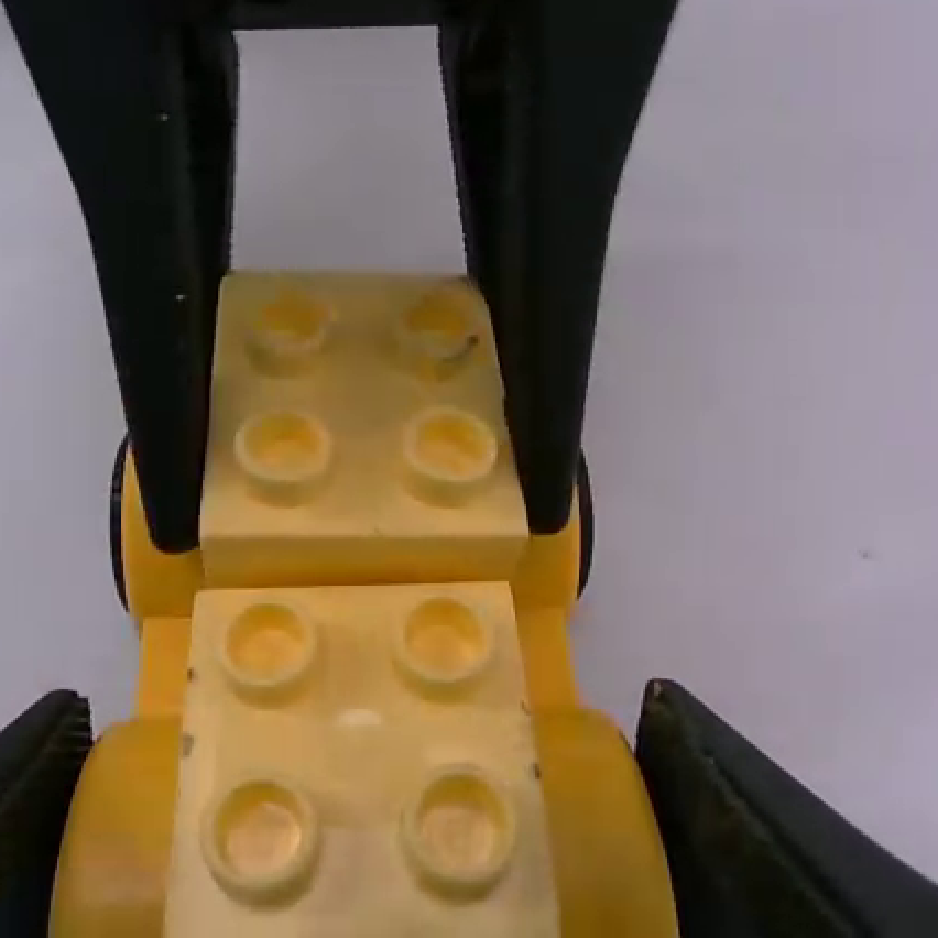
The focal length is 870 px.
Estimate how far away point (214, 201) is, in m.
0.105
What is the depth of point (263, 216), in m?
0.187
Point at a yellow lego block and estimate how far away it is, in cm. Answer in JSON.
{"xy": [362, 767], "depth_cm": 7.3}
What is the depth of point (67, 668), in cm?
12.3
